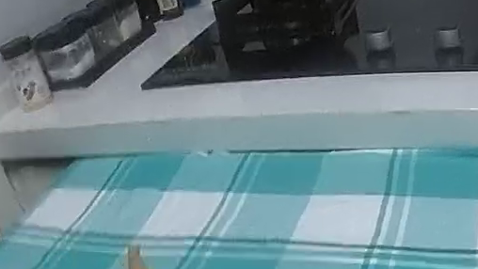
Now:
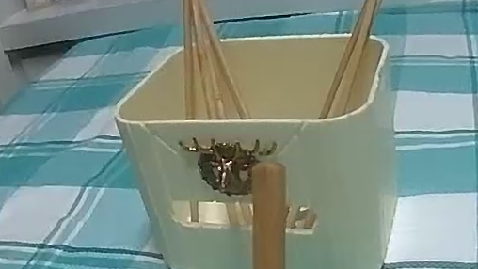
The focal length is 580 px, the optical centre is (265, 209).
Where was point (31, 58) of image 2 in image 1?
[29, 168]
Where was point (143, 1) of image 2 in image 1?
[149, 118]
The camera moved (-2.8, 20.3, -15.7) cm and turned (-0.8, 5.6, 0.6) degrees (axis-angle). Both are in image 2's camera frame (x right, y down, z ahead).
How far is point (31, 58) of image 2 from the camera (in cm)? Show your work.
Same point in image 1: (29, 168)
Lens distortion: too large to triangulate
Depth ≈ 96.5 cm
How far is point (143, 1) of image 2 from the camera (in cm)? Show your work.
Same point in image 1: (149, 118)
Lens distortion: too large to triangulate
Depth ≈ 84.2 cm
